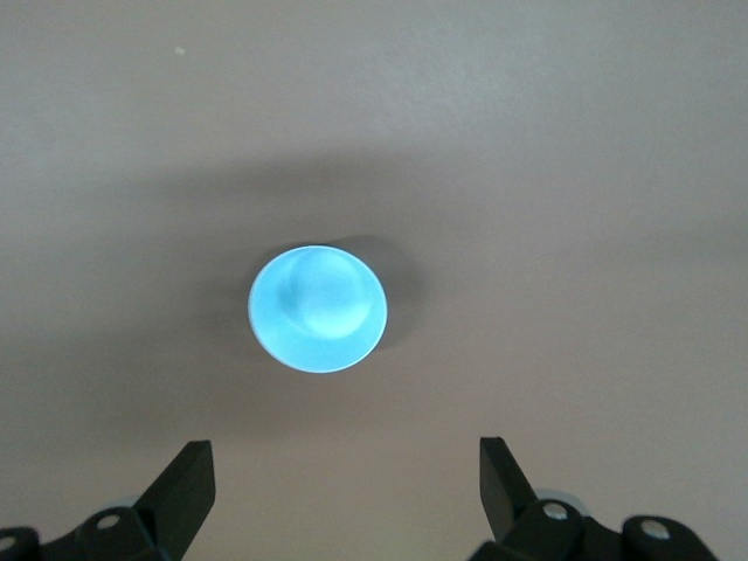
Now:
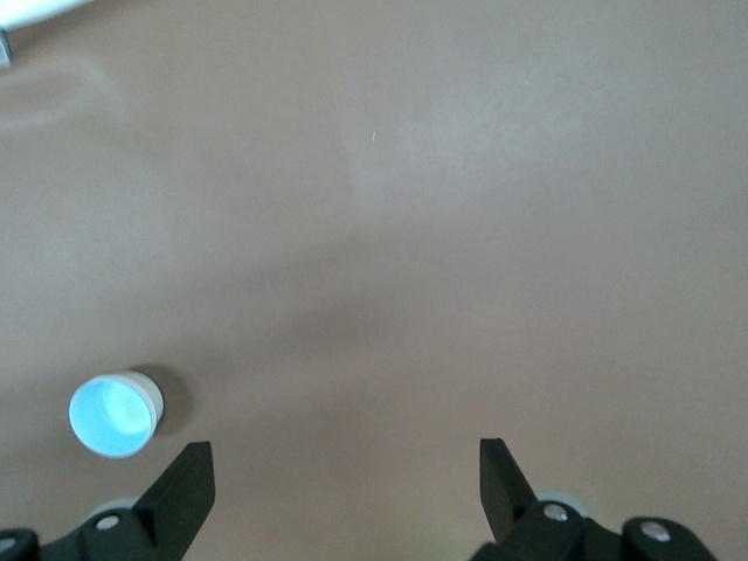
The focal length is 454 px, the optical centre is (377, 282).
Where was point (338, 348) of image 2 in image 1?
[123, 363]
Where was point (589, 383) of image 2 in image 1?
[460, 446]
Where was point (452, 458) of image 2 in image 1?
[276, 514]
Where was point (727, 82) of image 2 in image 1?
[715, 62]
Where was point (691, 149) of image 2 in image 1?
[646, 154]
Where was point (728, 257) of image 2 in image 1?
[663, 311]
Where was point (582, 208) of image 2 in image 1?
[483, 216]
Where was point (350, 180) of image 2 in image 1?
[140, 121]
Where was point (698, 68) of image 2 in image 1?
[680, 31]
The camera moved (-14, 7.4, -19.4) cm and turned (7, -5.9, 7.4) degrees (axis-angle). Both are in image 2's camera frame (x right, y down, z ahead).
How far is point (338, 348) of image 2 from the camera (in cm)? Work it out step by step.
Same point in image 1: (123, 363)
Lens distortion: small
Corrected for the turn = (123, 363) rotated by (-7, 5.9, -7.4) degrees = (190, 445)
Shift in x = 190 − 338 = -148 px
Pixels from centre = 190 − 377 = -187 px
Depth = (focal length × move right − pixels from centre × move ahead) / shift = (454 × (-14) − (-187) × (-19.4)) / (-148) = (-6356 − 3627.8) / (-148) = -9983.8 / (-148) = 67.5 cm
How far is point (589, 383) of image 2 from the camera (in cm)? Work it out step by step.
Same point in image 1: (460, 446)
Lens distortion: small
Corrected for the turn = (460, 446) rotated by (-7, 5.9, -7.4) degrees = (541, 501)
Shift in y = 501 − 383 = 118 px
Pixels from centre = 501 − 282 = 219 px
Depth = (focal length × move down − pixels from centre × move ahead) / shift = (454 × 7.4 − 219 × (-19.4)) / 118 = (3359.6 − (-4248.6)) / 118 = 7608.2 / 118 = 64.5 cm
